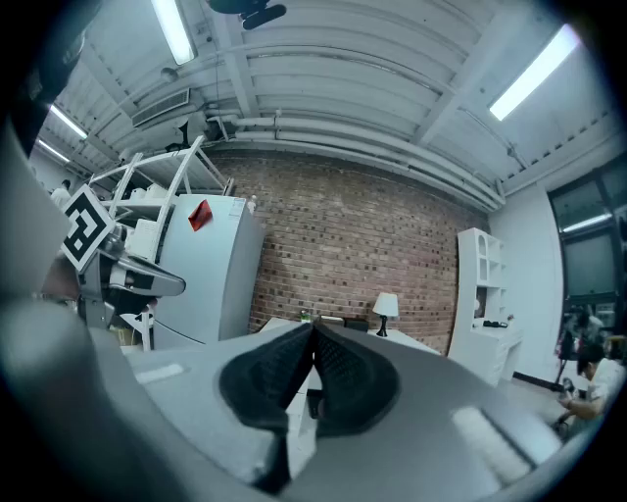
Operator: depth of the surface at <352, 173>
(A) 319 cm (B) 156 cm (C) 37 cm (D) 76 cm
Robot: (B) 156 cm
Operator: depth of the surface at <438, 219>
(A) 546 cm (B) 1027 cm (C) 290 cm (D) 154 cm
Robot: (D) 154 cm
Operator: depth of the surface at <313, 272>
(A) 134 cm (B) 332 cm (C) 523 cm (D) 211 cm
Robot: (A) 134 cm
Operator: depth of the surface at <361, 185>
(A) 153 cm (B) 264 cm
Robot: (A) 153 cm
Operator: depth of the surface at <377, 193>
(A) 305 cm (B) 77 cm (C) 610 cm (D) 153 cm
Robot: (D) 153 cm
